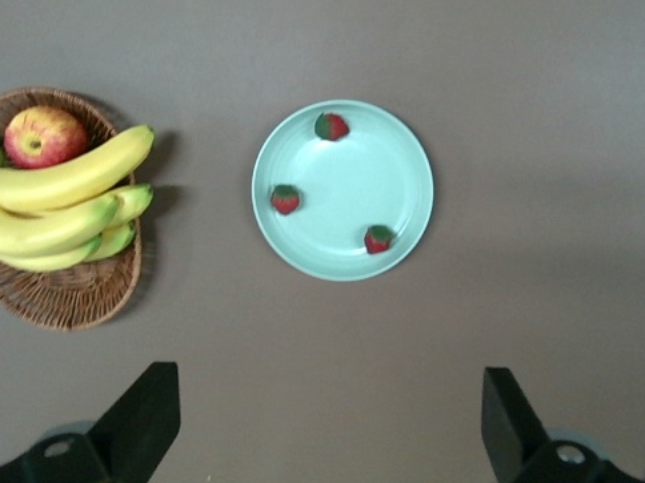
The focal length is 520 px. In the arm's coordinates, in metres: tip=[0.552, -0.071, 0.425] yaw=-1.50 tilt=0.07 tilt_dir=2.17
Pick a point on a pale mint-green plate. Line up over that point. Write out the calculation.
Pale mint-green plate: at (367, 178)
Going straight down, the gripper lands at: (377, 210)
Gap right in the picture: about -0.010 m
Gap up in the picture: about 0.036 m
Picture right, in the arm's axes = (cos(yaw), sin(yaw)) = (cos(-1.50), sin(-1.50)) = (0.071, -0.997)
Picture up, in the arm's axes = (-sin(yaw), cos(yaw)) = (0.997, 0.071)
Move = gap right * picture right + gap up * picture up = -0.010 * (0.071, -0.997) + 0.036 * (0.997, 0.071) = (0.035, 0.013) m
Target = tip + move = (0.552, -0.071) + (0.035, 0.013) = (0.587, -0.058) m
Length of the move = sqrt(0.035^2 + 0.013^2) = 0.037 m
Lined up to begin with (within 0.02 m)? 0.037 >= 0.02, so no
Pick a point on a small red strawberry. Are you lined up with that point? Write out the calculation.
Small red strawberry: at (379, 236)
Going straight down, the gripper lands at: (377, 210)
Gap right in the picture: about 0.002 m
Gap up in the picture: about -0.026 m
Picture right, in the arm's axes = (cos(yaw), sin(yaw)) = (cos(-1.50), sin(-1.50)) = (0.071, -0.997)
Picture up, in the arm's axes = (-sin(yaw), cos(yaw)) = (0.997, 0.071)
Move = gap right * picture right + gap up * picture up = 0.002 * (0.071, -0.997) + (-0.026) * (0.997, 0.071) = (-0.026, -0.004) m
Target = tip + move = (0.552, -0.071) + (-0.026, -0.004) = (0.526, -0.075) m
Length of the move = sqrt((-0.026)^2 + (-0.004)^2) = 0.026 m
Lined up (within 0.02 m)? 0.026 >= 0.02, so no
